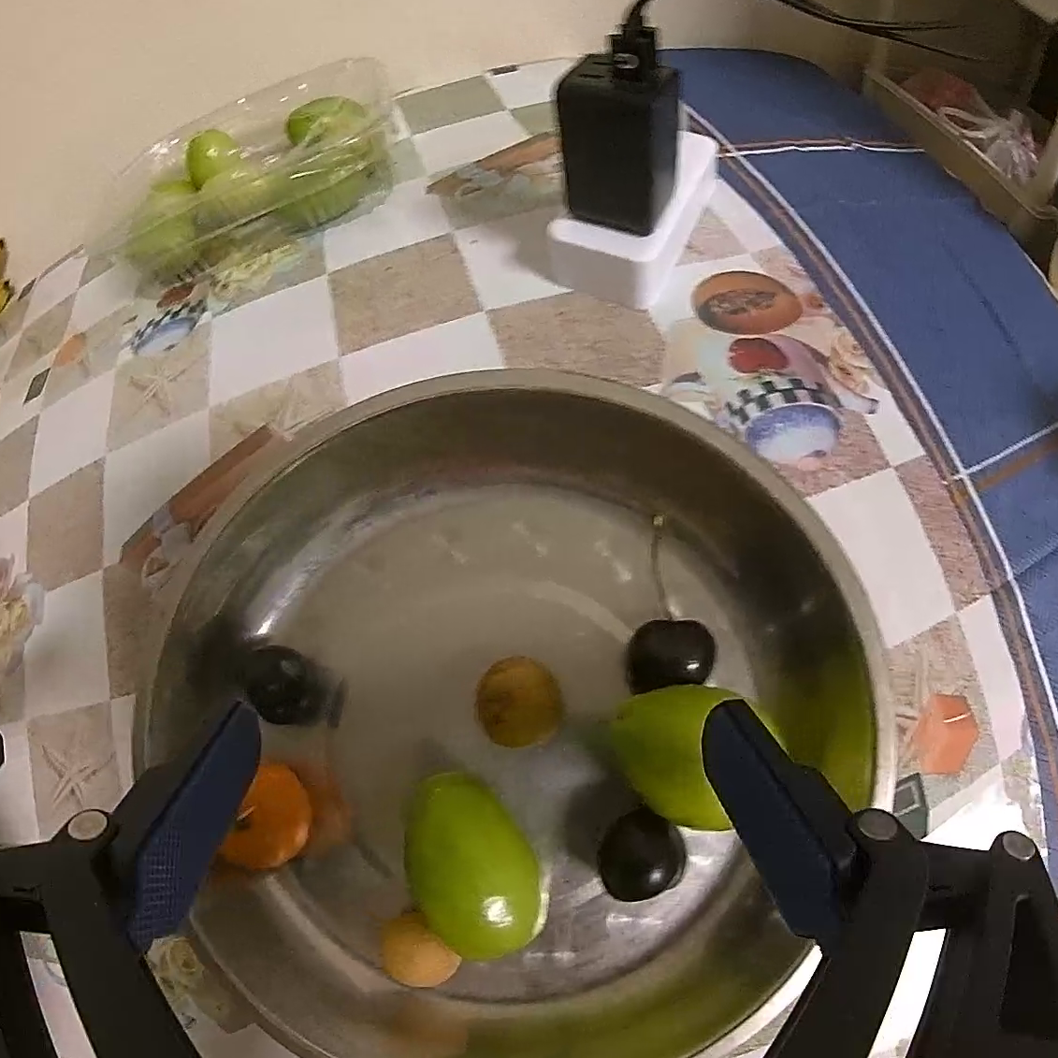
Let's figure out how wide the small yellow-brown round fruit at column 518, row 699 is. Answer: 0.025 metres
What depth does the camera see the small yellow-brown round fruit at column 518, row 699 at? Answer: 0.156 metres
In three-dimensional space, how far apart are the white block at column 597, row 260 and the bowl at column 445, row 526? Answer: 0.125 metres
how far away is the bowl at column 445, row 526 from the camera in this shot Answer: 0.201 metres
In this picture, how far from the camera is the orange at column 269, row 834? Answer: 0.151 metres
